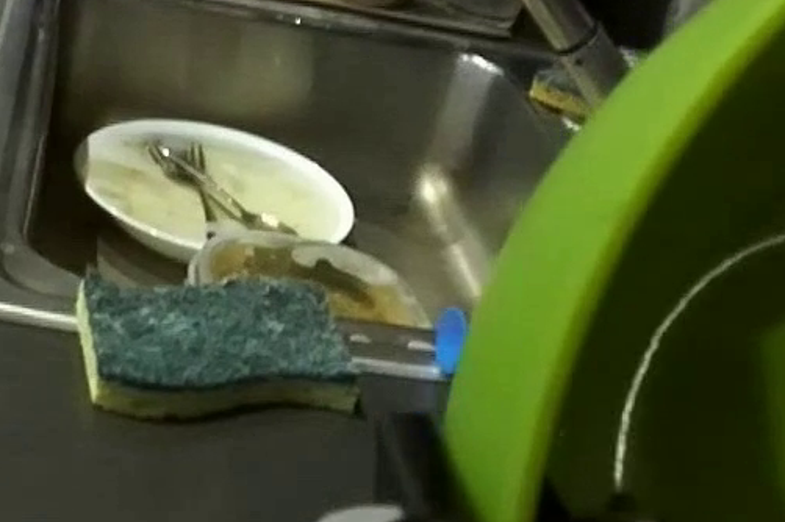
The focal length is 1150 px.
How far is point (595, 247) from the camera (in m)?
0.127
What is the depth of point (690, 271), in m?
0.197
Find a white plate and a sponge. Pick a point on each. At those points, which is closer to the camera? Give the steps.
White plate: pixel (279, 183), depth: about 91.6 cm
Sponge: pixel (216, 347), depth: about 45.6 cm
Comparison: 45.6 < 91.6
Closer to the camera: sponge
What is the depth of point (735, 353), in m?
0.204
